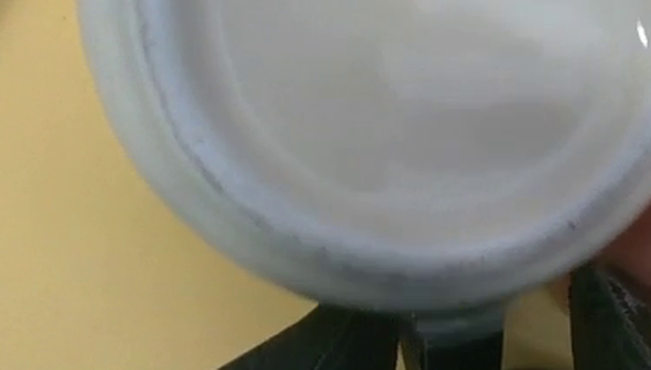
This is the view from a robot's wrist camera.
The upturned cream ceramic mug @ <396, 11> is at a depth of 0.09 metres.
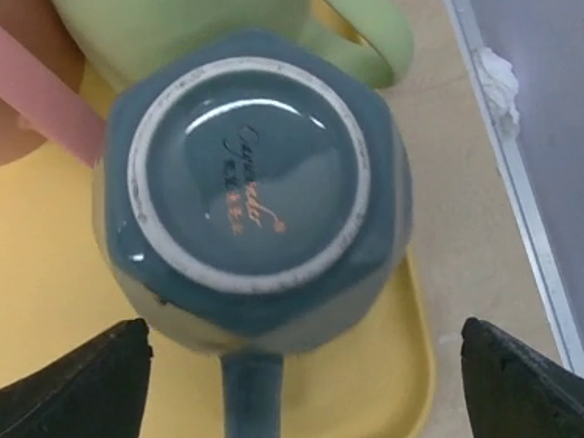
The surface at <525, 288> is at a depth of 0.25 metres.
